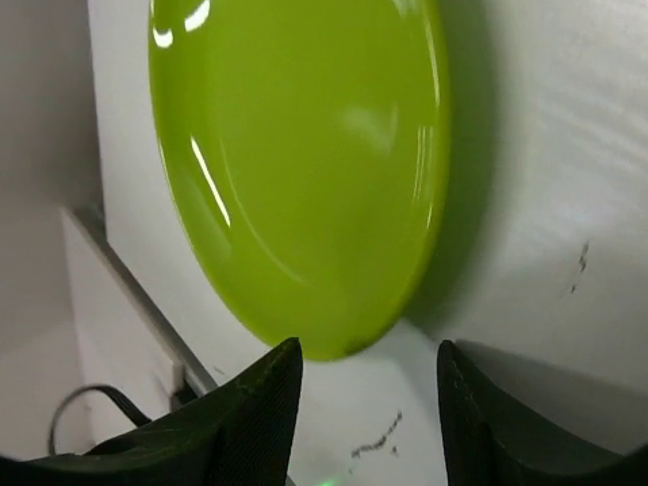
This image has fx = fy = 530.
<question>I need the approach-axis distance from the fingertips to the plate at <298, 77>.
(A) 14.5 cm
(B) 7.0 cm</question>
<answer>B</answer>
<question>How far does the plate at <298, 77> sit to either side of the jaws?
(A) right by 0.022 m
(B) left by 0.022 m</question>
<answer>B</answer>
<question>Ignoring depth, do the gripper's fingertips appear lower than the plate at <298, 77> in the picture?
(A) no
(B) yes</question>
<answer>B</answer>
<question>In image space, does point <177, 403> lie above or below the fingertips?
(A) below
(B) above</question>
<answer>A</answer>
